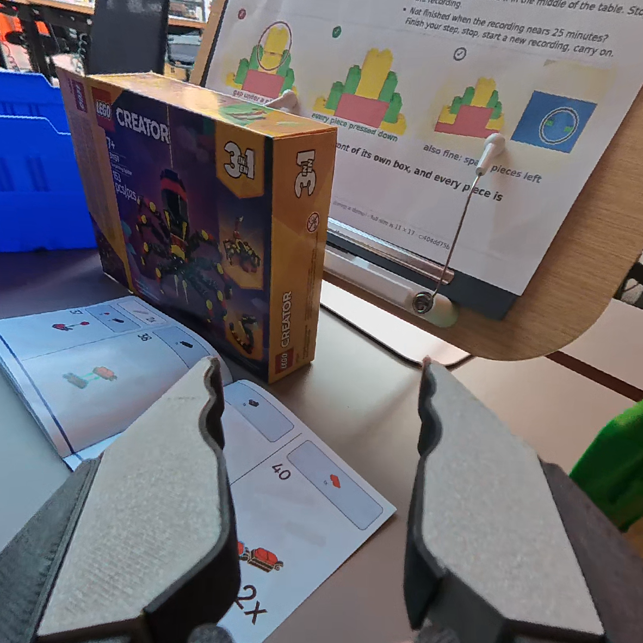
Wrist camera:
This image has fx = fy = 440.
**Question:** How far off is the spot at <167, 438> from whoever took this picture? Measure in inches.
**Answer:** 3.7

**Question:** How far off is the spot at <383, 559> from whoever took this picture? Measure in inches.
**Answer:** 7.1

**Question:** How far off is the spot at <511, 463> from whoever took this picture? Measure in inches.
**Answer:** 3.4

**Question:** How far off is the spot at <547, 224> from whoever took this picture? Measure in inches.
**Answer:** 9.2

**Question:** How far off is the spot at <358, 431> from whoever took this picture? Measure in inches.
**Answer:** 9.8

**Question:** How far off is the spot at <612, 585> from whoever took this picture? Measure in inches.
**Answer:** 2.4

